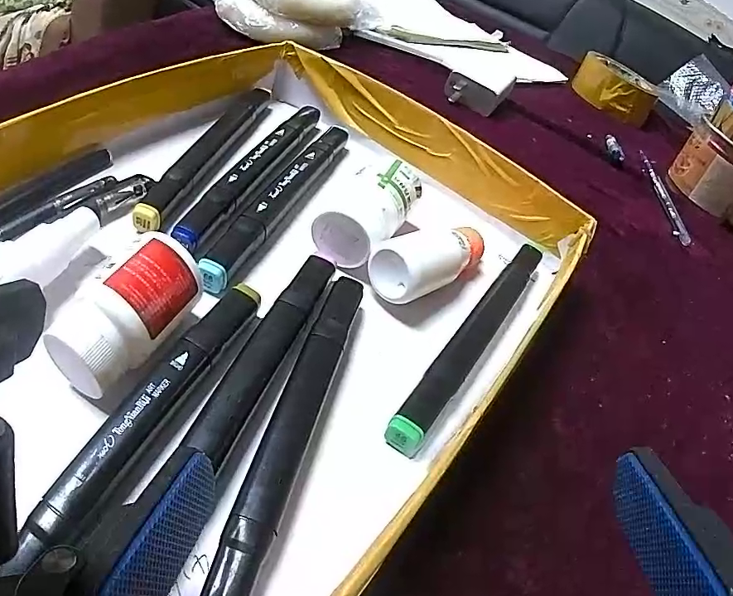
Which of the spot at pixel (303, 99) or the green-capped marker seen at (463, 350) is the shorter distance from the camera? green-capped marker seen at (463, 350)
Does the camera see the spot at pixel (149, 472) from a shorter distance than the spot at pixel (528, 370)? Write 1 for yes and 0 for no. 1
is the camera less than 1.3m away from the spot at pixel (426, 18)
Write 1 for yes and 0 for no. 1
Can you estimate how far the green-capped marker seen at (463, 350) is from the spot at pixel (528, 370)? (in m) 0.041
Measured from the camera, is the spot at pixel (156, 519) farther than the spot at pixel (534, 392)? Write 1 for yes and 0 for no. 0
